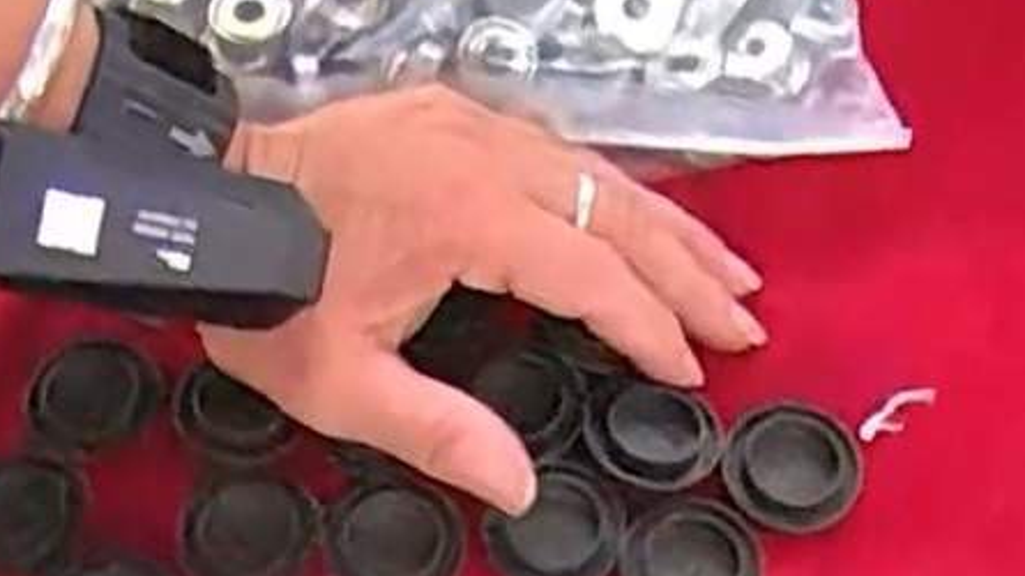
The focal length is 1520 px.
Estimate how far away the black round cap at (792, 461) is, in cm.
36.9
